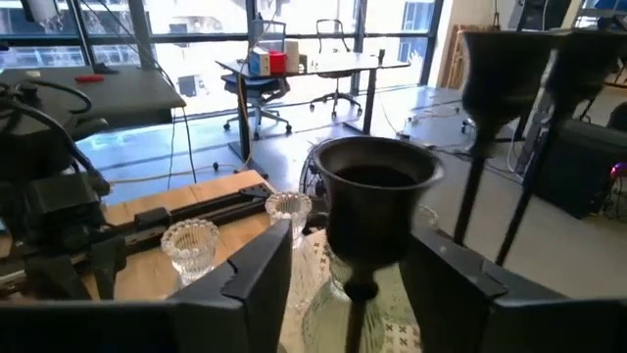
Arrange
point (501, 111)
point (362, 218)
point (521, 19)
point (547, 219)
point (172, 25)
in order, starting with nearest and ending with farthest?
point (362, 218) < point (501, 111) < point (547, 219) < point (521, 19) < point (172, 25)

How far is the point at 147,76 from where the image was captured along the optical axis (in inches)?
42.38

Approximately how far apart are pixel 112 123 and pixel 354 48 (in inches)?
149.34

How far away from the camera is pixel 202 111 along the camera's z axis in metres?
3.524

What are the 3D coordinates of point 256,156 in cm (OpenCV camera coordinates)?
(-55.5, -17.7, 279.2)

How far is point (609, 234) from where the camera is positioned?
6.554 ft

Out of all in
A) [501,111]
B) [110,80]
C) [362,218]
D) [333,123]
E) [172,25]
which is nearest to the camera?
[362,218]

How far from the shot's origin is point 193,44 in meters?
3.201

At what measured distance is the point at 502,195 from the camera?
7.875ft

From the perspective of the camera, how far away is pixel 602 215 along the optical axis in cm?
219.7

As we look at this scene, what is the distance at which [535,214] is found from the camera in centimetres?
218.6

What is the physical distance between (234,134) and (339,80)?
59.48 inches

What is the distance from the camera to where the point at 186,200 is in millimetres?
681

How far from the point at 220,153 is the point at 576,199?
9.039ft

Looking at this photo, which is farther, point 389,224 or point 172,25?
point 172,25

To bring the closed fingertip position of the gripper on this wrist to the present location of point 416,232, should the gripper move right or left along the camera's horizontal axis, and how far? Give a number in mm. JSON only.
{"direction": "right", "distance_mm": 18}

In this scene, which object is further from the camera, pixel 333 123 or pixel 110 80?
pixel 333 123

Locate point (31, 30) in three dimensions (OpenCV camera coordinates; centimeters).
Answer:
(-232.0, -117.2, 254.1)

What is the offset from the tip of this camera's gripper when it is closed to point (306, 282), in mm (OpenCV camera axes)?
(-23, 83, 196)

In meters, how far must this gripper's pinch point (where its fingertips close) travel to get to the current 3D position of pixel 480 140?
0.062

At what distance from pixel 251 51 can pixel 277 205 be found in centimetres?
207.9

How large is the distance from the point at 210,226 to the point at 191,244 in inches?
0.71

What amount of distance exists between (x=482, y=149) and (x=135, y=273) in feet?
1.797

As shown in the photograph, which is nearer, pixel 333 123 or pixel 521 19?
pixel 521 19

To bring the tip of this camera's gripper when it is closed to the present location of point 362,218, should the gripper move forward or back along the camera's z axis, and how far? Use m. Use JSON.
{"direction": "back", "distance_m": 0.025}

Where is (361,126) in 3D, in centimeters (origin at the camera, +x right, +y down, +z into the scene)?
(46.3, -56.3, 355.2)

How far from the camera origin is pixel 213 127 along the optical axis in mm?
3333
